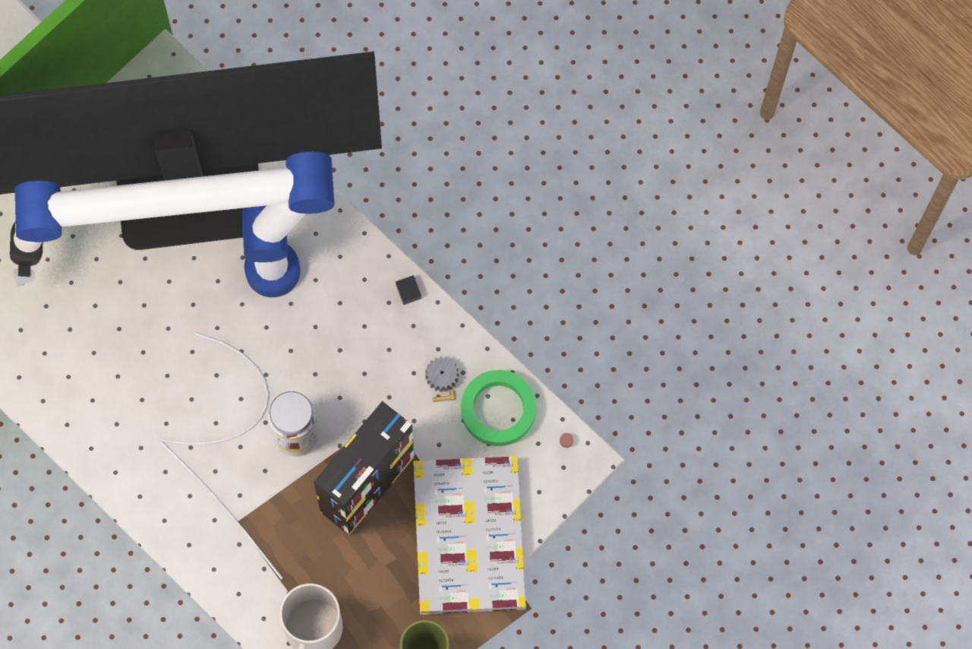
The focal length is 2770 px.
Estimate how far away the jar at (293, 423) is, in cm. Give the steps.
Physical span ≈ 6.6 cm
Edge pixels: (271, 429), (315, 418)
Apparent span = sqrt((315 - 271)^2 + (429 - 418)^2) = 45 px
Depth = focal length * physical span / apparent span = 2770 * 6.6 / 45 = 406.3 cm
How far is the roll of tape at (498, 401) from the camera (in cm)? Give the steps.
Physical span ≈ 11.6 cm
Edge pixels: (498, 370), (498, 445)
Apparent span = 445 - 370 = 75 px
Depth = focal length * physical span / apparent span = 2770 * 11.6 / 75 = 428.4 cm
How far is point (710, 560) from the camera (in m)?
5.01
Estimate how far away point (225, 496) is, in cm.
415.7
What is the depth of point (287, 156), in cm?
418.5
